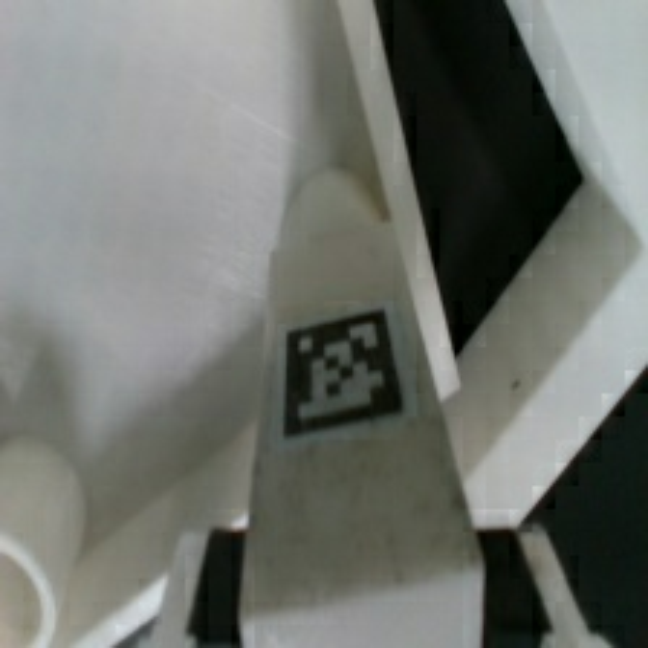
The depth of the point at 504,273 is 14.7 centimeters.
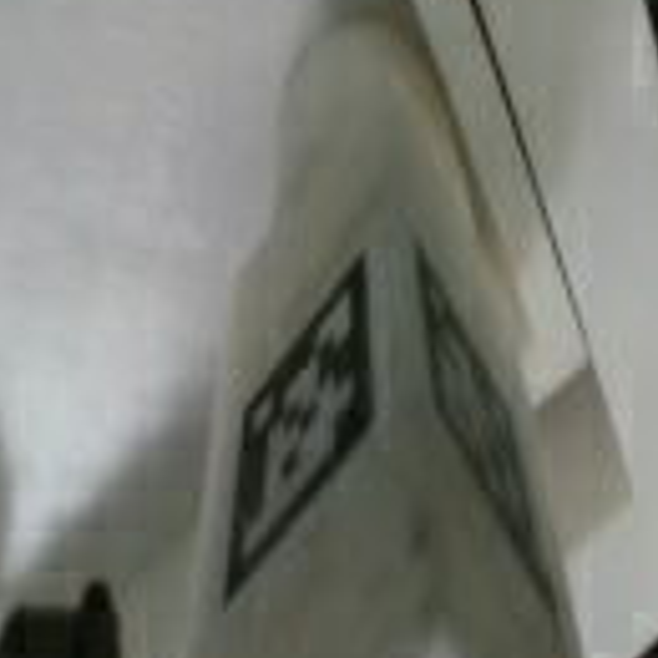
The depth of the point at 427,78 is 13.0 centimeters.
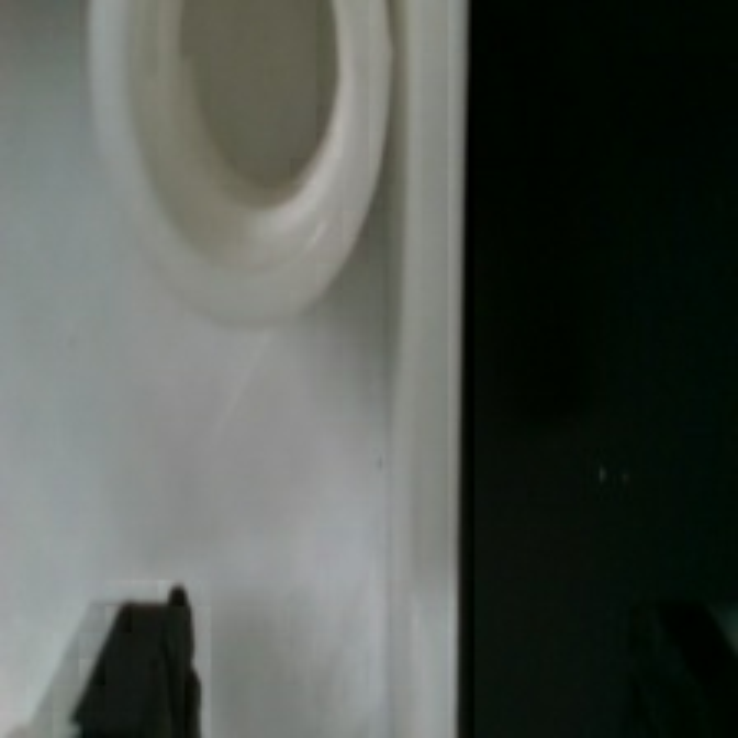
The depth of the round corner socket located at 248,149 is 9.2 centimeters.
